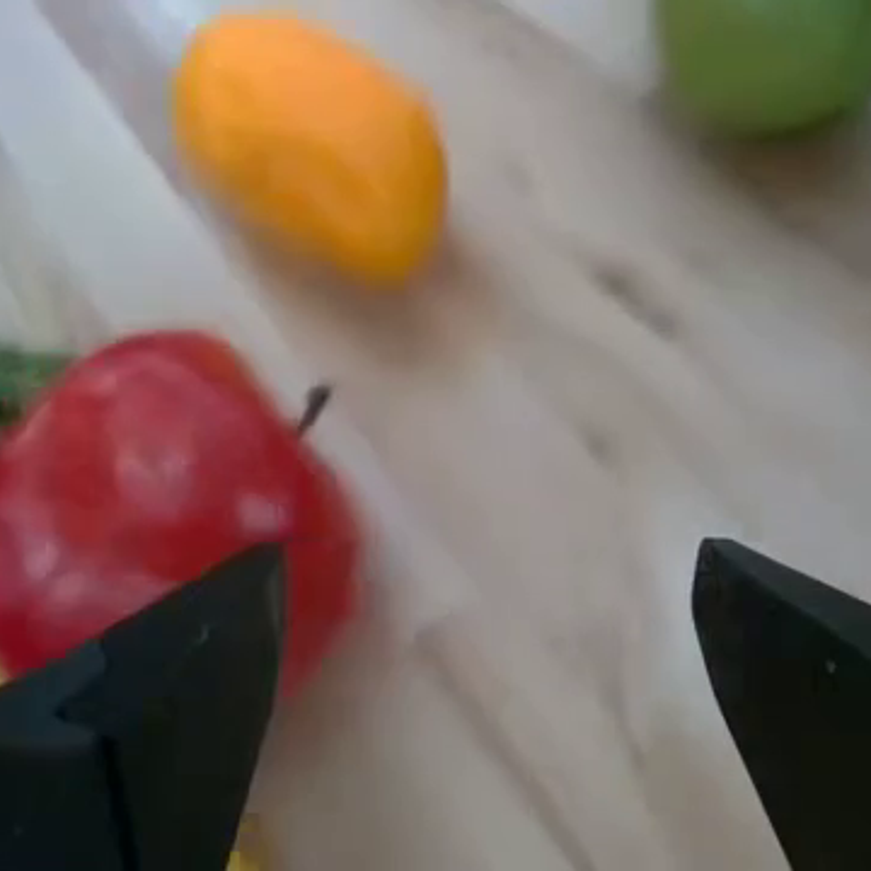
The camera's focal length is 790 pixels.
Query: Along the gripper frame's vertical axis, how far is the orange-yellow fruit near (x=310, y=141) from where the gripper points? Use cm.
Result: up by 5.7
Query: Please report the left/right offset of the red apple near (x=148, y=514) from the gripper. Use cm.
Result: left by 5.8
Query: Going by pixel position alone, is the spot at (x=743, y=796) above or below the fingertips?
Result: below
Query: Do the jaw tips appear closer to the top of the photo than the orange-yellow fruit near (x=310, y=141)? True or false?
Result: false
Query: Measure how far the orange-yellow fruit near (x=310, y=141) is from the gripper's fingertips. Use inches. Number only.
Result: 5.4
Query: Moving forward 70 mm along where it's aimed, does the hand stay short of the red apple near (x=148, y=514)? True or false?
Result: false
